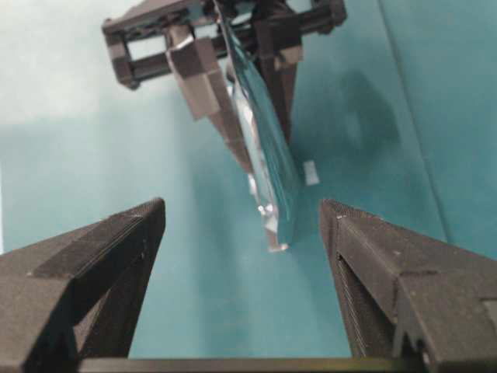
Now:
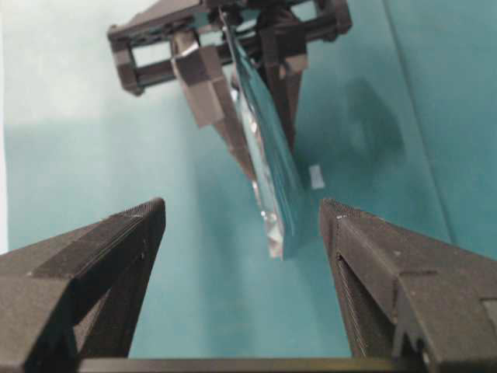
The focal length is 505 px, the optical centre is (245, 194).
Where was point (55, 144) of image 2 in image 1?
[49, 142]
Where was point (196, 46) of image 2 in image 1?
[190, 39]
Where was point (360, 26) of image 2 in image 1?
[355, 18]
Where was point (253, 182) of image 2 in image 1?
[250, 176]
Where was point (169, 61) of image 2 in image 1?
[164, 54]
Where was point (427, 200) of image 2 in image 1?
[423, 193]
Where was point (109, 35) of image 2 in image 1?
[104, 28]
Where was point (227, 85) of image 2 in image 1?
[223, 78]
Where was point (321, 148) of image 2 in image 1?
[316, 142]
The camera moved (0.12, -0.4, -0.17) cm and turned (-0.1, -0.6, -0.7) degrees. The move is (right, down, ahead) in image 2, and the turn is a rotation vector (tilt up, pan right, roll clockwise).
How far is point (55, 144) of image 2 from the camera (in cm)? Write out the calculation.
In image 1: (49, 142)
Lens distortion: small
Corrected for the turn = (49, 142) rotated by (0.1, 0.6, 0.7) degrees = (56, 139)
Shift in y = 139 − 144 = -5 px, too small to triangulate
Depth by eye ≈ 41.5 cm
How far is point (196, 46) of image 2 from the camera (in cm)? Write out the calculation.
In image 1: (190, 39)
Lens distortion: small
Corrected for the turn = (190, 39) rotated by (0.1, 0.6, 0.7) degrees = (197, 38)
Shift in y = 38 − 46 = -8 px, too small to triangulate
Depth by eye ≈ 29.8 cm
